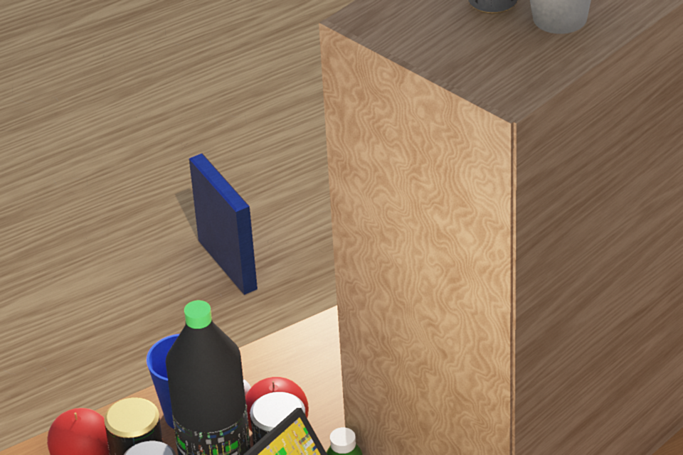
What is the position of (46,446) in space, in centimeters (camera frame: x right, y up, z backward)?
(-37.2, -27.7, -285.8)

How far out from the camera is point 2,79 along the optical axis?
16.524ft

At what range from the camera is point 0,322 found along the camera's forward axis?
443.5cm

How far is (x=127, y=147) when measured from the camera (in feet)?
15.856

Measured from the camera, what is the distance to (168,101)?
4.949m

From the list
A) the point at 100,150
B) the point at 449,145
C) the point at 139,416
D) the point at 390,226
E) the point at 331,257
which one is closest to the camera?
the point at 449,145

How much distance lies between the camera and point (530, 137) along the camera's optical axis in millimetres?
2252

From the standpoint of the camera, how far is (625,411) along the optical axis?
269.0 cm

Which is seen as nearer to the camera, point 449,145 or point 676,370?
point 449,145

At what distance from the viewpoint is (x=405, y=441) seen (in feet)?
8.771

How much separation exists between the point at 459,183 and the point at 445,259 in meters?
0.119

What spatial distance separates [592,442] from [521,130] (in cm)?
56.3

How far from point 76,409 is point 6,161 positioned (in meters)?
2.078

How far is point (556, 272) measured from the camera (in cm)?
241.4

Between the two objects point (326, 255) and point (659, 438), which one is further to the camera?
point (326, 255)

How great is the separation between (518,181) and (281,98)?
2.694 metres

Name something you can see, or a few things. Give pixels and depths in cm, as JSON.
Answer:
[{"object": "bottle", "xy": [207, 388], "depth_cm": 260.1}]

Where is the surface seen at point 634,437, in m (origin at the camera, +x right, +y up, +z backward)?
(0.355, -0.254, -2.742)
